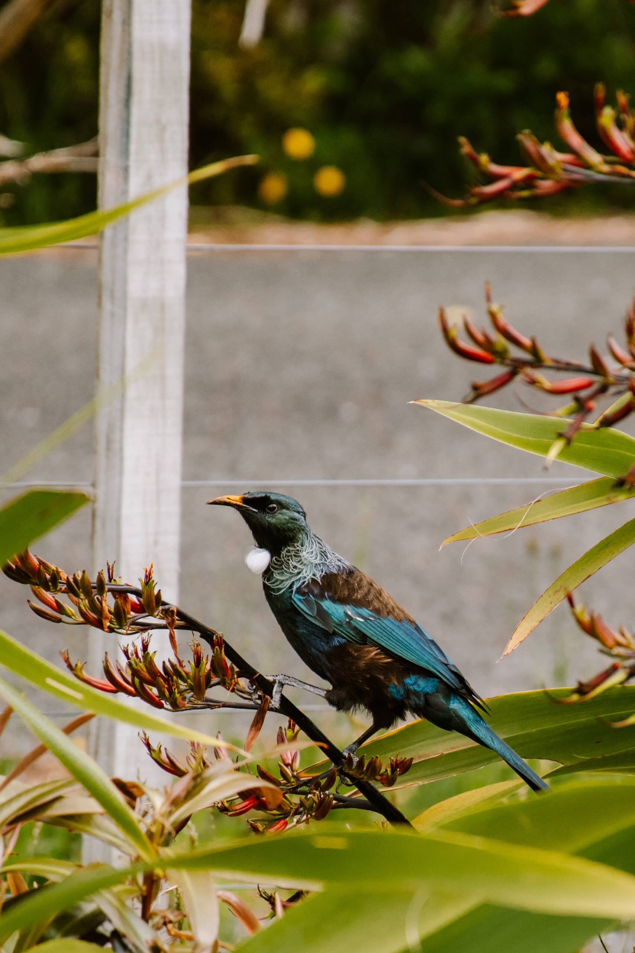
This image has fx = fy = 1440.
> From where this photo was taken, how far away is the tui bird? Reply in plain English.
The distance between the lens and the tui bird is 97.7 cm.
> With the gripper opened to 26 cm, will the tui bird fit between the fingers? Answer yes or no.
yes
> narrower than 2 cm, the dark woody stem at (284, 708)? Answer yes or no.
yes
> Estimate the physical length of the tui bird from the picture. Reply in plain English.
The estimate for the length of the tui bird is 29.2 cm.
> Can you measure the tui bird at (357, 633) to the dark woody stem at (284, 708)? Reply in plain English.
Taking depth into account, the tui bird at (357, 633) and the dark woody stem at (284, 708) are 8.4 cm apart.
> Depth reading at the dark woody stem at (284, 708)? Reply in plain English.
The scene depth at the dark woody stem at (284, 708) is 92.3 cm.
